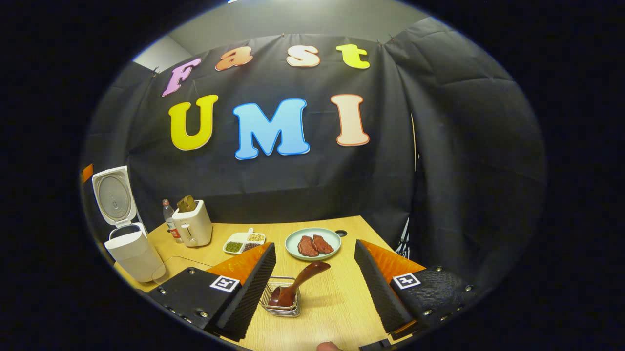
1. Could you check if the spot at pixel column 282, row 190 is closer to the camera than 140 centimeters? (Y/N)
Y
2. How far from the camera would you say the spot at pixel column 423, row 197 is?
about 67.4 centimeters
3. What's the distance to the white toaster seen at column 193, row 226 from the camera position?
about 43.9 centimeters
4. Please tell me the depth of the spot at pixel column 321, row 254 as seen from the camera.
about 44.0 centimeters
